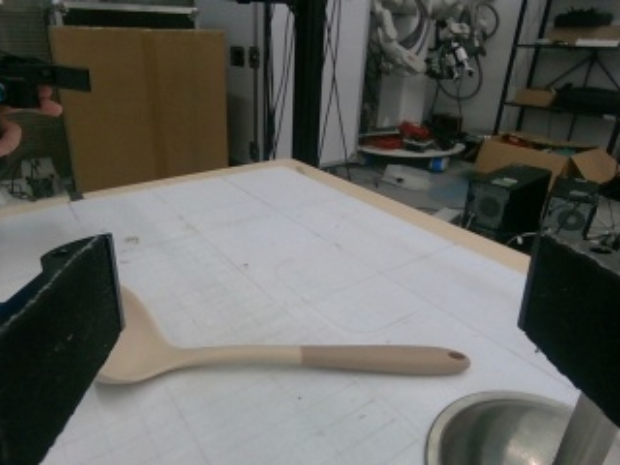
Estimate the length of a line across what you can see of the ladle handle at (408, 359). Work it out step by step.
True size: about 12.7 cm
Edges: (300, 352), (469, 363)
Size in pixels = sqrt((469 - 300)^2 + (363 - 352)^2) = 169 px
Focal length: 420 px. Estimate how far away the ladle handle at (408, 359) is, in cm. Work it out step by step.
Depth = focal length * true size / size in pixels = 420 * 12.7 / 169 = 31.6 cm
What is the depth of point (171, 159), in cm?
211.7
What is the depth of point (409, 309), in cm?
39.5
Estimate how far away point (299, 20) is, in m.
1.46
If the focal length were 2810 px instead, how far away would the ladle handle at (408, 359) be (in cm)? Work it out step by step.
Depth = focal length * true size / size in pixels = 2810 * 12.7 / 169 = 211.2 cm
